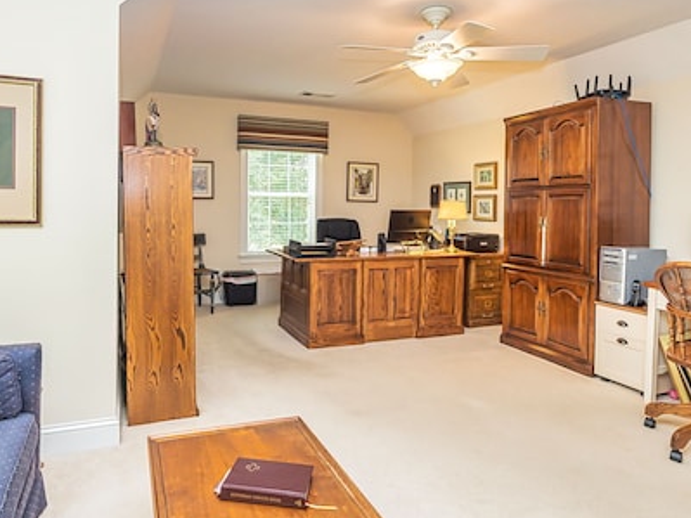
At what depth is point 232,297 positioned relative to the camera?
6025mm

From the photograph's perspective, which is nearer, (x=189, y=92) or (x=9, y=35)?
(x=9, y=35)

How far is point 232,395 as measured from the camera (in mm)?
3279

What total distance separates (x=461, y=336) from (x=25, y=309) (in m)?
3.62

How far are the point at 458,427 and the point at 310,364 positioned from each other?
135 cm

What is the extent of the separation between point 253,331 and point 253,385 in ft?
4.77

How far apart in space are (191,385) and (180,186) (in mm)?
1131

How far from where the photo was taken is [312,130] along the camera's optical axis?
21.0 ft

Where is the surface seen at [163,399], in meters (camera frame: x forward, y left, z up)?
(2.88, 1.02, -0.78)

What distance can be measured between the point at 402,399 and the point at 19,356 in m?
2.21

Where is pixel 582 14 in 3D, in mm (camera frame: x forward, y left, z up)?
(3389, -1566, 1625)

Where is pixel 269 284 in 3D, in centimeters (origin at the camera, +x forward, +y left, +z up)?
(646, 97, -32)

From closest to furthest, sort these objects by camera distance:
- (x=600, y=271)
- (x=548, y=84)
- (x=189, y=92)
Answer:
(x=600, y=271) < (x=548, y=84) < (x=189, y=92)

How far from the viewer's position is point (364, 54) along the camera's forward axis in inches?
165

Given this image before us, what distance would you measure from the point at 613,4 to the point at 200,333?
13.6 ft

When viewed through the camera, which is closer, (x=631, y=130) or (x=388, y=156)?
(x=631, y=130)

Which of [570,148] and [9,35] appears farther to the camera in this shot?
[570,148]

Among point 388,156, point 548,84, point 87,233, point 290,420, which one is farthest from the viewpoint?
point 388,156

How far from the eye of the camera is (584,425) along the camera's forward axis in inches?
119

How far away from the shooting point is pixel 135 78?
14.6 feet

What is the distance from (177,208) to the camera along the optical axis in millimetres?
2791

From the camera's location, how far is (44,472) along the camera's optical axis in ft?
7.59

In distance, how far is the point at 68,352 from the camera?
251cm
